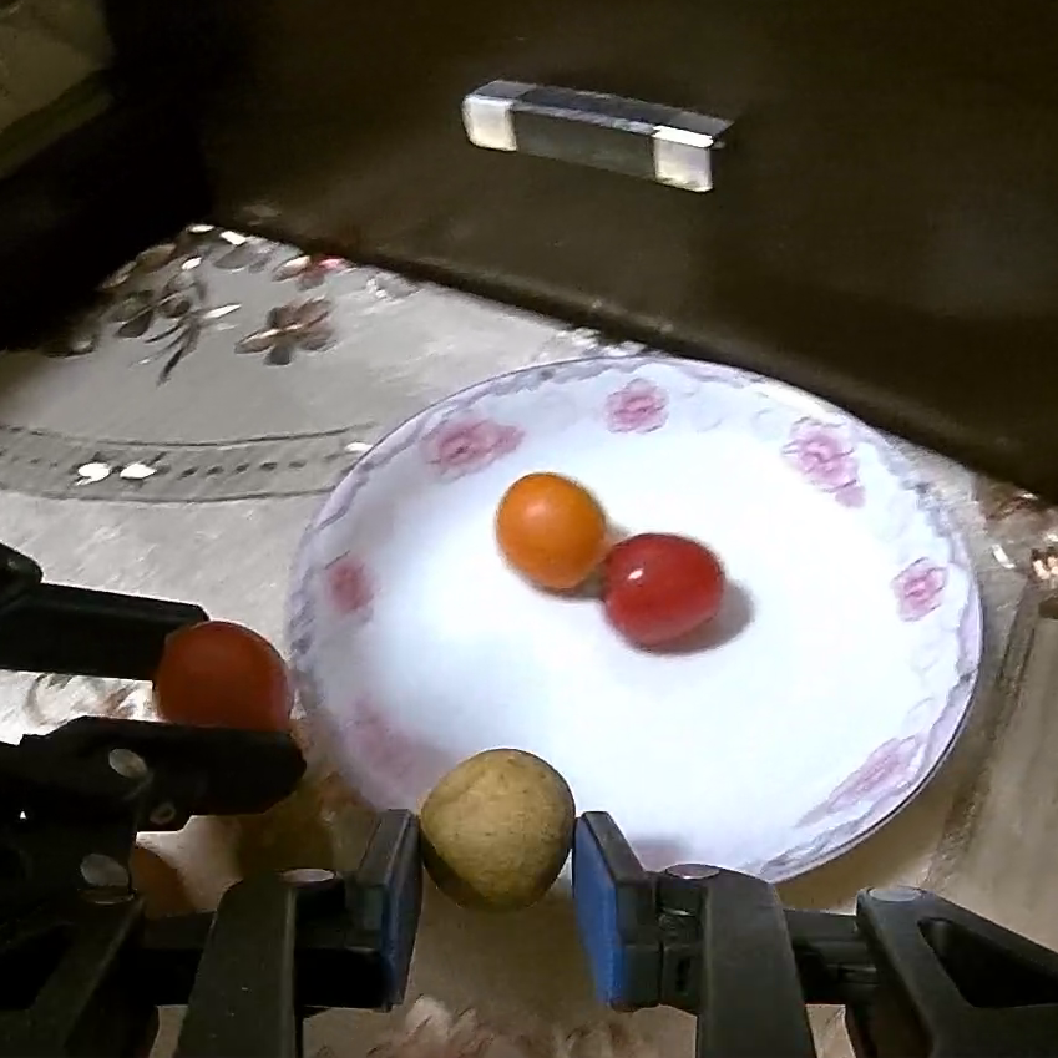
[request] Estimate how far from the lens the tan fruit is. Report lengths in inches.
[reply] Approx. 5.5 inches
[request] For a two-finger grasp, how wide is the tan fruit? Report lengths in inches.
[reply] Approx. 1.0 inches
